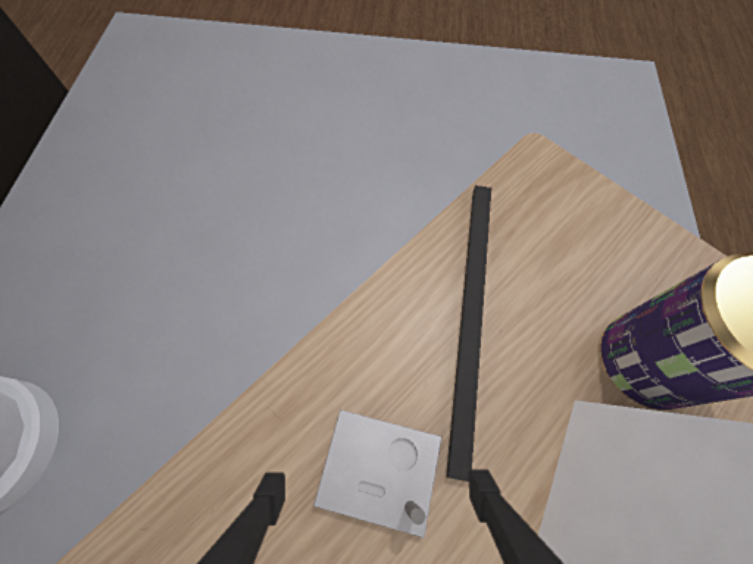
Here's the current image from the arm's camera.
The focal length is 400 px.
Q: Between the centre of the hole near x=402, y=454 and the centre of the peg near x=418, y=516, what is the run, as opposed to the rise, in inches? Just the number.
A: 1.3
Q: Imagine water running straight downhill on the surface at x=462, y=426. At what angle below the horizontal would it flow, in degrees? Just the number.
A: 0
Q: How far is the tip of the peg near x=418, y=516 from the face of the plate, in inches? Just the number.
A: 1.6
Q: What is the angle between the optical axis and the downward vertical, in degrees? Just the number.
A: 24
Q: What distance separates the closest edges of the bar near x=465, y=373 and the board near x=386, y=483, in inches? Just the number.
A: 0.3
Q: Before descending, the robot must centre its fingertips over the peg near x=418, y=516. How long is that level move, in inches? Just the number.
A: 1.2
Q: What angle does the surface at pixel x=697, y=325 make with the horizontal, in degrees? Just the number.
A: 90
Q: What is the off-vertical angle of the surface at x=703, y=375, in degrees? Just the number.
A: 0
